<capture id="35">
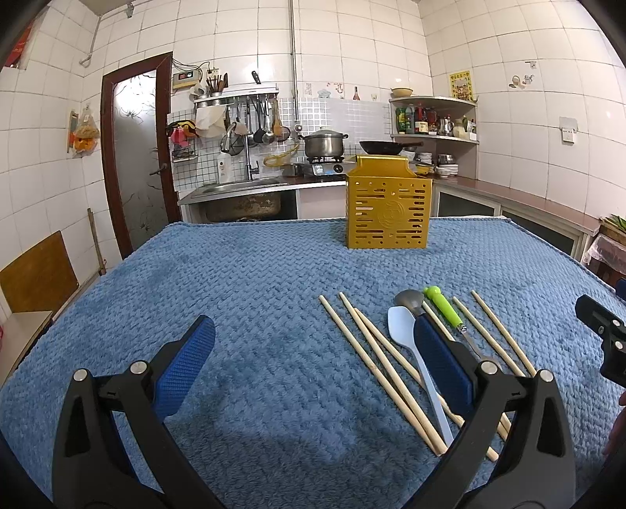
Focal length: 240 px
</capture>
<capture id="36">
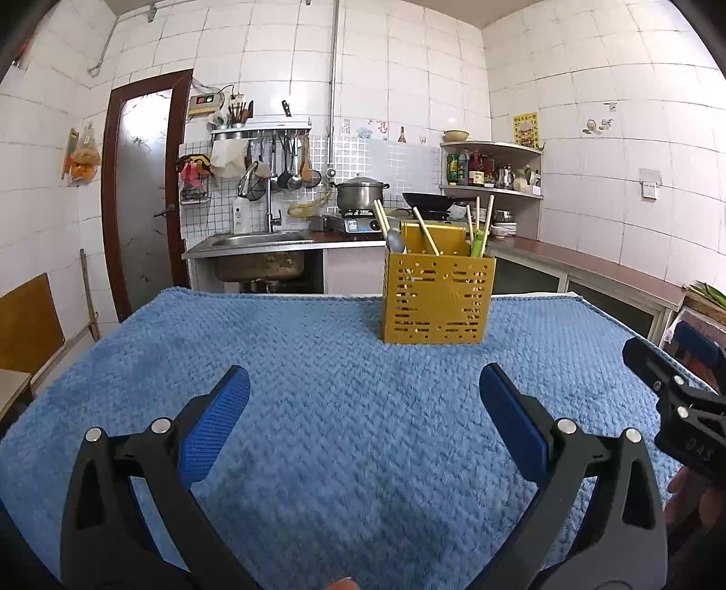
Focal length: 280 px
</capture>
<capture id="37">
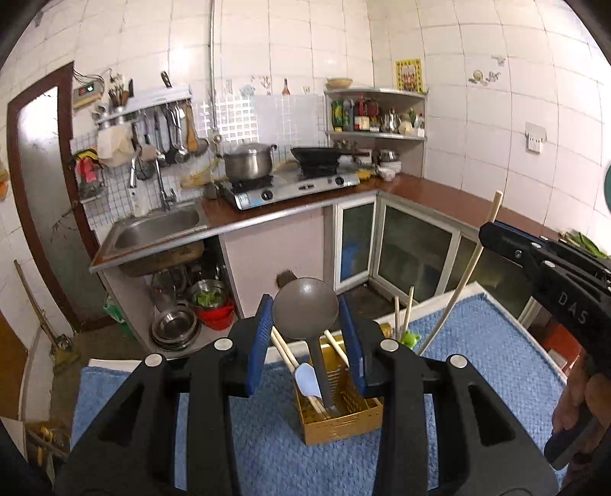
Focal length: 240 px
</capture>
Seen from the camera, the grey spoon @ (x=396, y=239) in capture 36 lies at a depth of 401 mm.
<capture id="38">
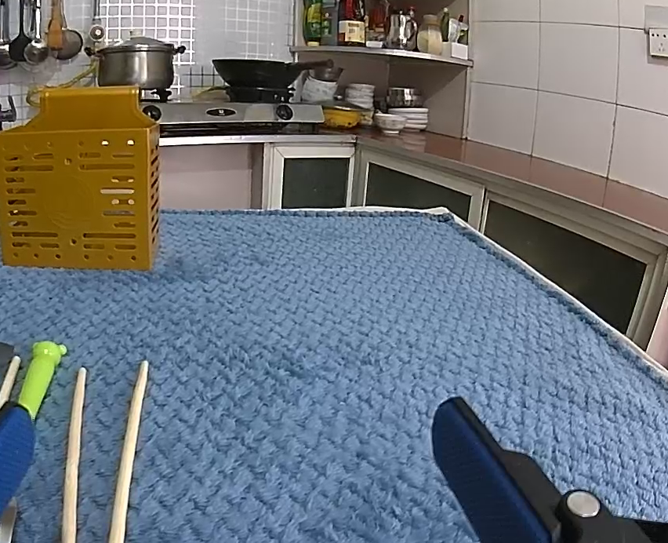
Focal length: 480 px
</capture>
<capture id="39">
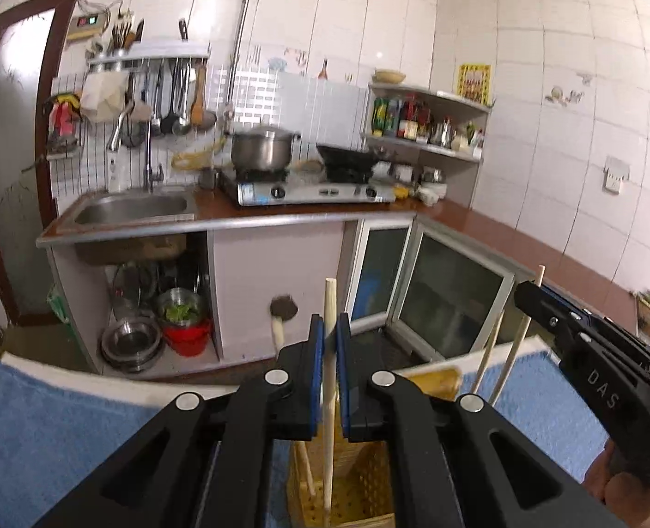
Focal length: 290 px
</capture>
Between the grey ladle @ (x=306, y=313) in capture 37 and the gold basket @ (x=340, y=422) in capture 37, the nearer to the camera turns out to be the grey ladle.
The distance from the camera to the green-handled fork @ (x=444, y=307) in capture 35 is 246 mm.
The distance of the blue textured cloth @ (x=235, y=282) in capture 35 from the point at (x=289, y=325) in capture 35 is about 127 mm.
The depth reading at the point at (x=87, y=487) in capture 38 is 185 mm.
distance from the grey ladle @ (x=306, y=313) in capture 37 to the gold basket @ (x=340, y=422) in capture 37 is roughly 190 mm
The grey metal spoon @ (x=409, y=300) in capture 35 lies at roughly 267 mm from the camera.
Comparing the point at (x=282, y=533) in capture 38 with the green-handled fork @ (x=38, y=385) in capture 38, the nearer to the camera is the point at (x=282, y=533) in capture 38.
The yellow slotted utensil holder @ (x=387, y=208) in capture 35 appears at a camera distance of 401 mm.
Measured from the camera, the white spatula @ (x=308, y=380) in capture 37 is 239 mm away.
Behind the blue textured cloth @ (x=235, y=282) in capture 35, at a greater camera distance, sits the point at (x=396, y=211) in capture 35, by 65 mm.
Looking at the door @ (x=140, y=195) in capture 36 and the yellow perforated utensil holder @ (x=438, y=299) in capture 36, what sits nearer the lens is the yellow perforated utensil holder.
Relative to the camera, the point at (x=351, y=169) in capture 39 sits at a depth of 1230 mm.
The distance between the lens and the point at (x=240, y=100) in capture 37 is 1238 mm.
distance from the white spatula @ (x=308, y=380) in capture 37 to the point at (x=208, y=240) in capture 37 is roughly 1025 mm
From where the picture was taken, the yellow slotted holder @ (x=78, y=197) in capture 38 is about 379 mm away.
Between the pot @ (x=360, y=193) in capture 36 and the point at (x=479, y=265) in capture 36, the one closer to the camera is the point at (x=479, y=265) in capture 36.
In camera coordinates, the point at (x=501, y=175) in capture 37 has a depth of 1043 mm.
